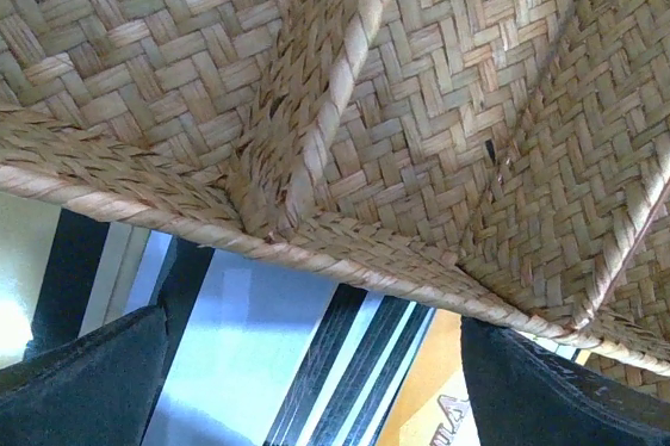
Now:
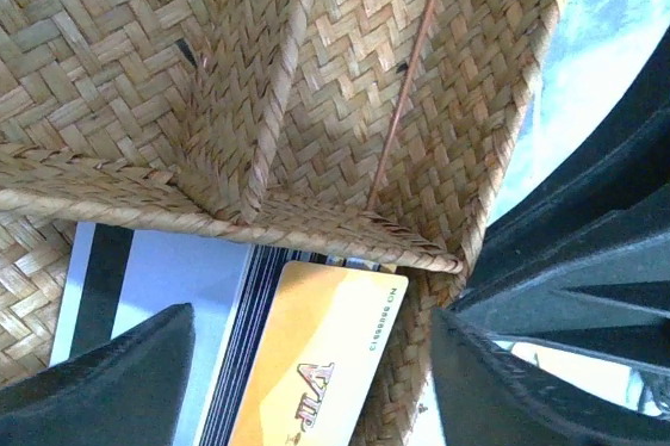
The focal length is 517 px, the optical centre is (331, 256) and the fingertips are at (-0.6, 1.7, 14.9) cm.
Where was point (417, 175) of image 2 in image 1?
[666, 282]
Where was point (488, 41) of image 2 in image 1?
out of view
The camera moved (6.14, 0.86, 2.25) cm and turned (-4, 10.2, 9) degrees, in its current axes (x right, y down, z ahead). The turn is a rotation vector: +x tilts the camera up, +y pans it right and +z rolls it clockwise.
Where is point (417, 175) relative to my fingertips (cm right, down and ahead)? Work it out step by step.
In image 1: (666, 282)
Lens distortion: small
Corrected for the turn = (666, 282) rotated by (4, -10.2, -9) degrees = (546, 204)
Parallax in x = 546 - 417 = 129 px
Pixels from centre = 546 - 331 = 215 px
Depth = (focal length × move right - pixels from centre × move ahead) / parallax = (517 × 6.14 - 215 × 2.25) / 129 = (3174.38 - 483.75) / 129 = 2690.63 / 129 = 20.9 cm
Right of the camera = (x - centre x) × depth / focal length = (417 - 331) × 20.9 / 517 = 3.5 cm
Down from the camera = (y - centre y) × depth / focal length = (175 - 256) × 20.9 / 517 = -3.3 cm
From the fingertips = (right, down, depth) - fingertips = (3.5, -3.3, 20.9) - (-0.6, 1.7, 14.9) = (4.1, -5.0, 6.0) cm
Between the fingers? no
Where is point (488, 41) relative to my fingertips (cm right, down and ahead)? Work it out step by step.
In image 1: out of view, so can't triangulate
Depth ≈ 17.9 cm
Right of the camera = (x - centre x) × depth / focal length = (488 - 331) × 17.9 / 517 = 5.4 cm
Down from the camera = (y - centre y) × depth / focal length = (41 - 256) × 17.9 / 517 = -7.4 cm
From the fingertips = (right, down, depth) - fingertips = (5.4, -7.4, 17.9) - (-0.6, 1.7, 14.9) = (6.0, -9.1, 3.0) cm
Between the fingers? no
